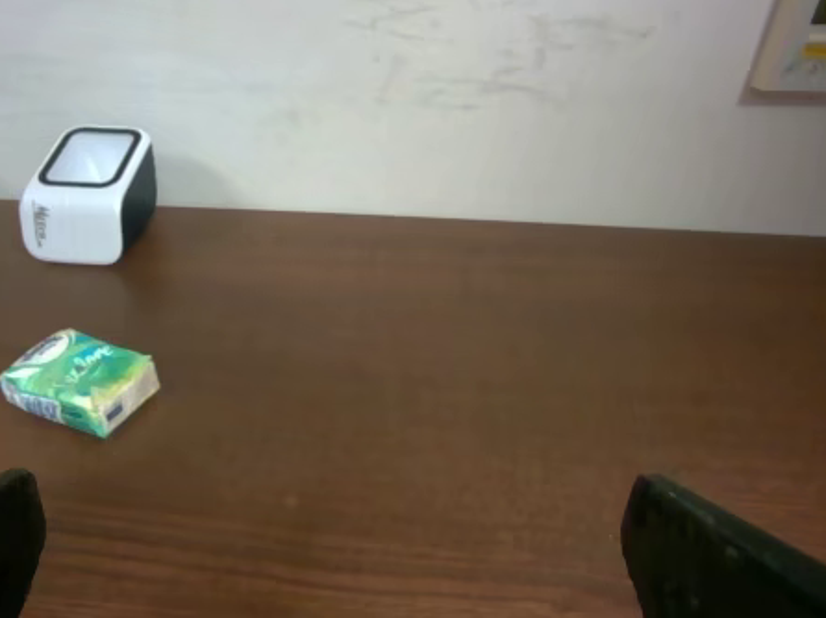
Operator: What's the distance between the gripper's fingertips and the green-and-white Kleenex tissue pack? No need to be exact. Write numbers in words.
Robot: Twenty-nine centimetres
